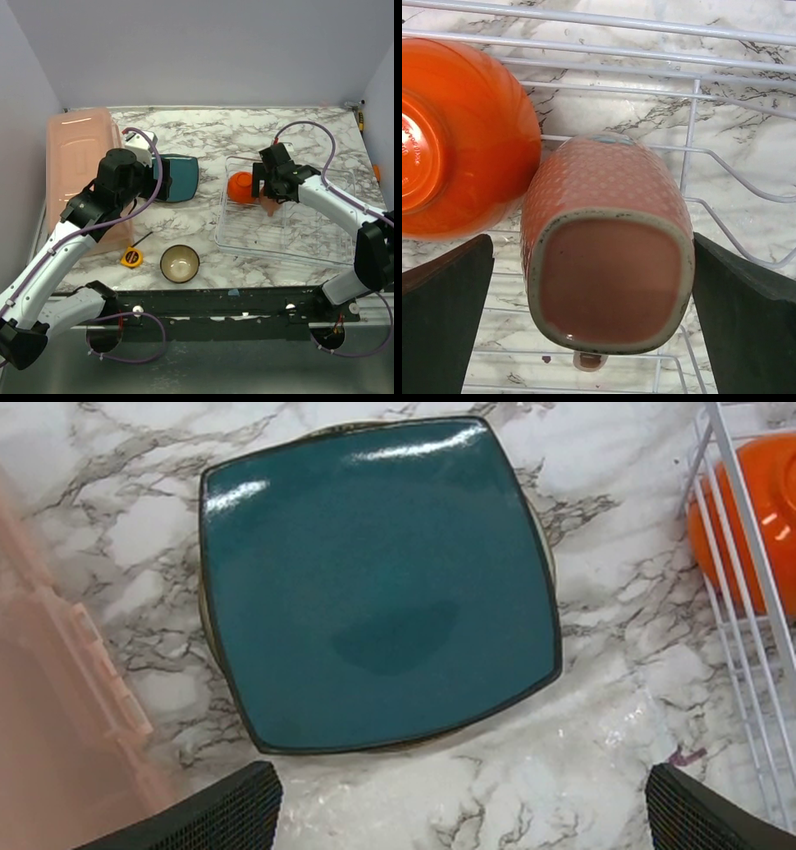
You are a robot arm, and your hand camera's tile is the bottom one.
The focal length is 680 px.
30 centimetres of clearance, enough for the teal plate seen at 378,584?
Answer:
yes
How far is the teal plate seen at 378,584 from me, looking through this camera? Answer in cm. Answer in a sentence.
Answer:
The teal plate seen at 378,584 sits 38.2 centimetres from the camera.
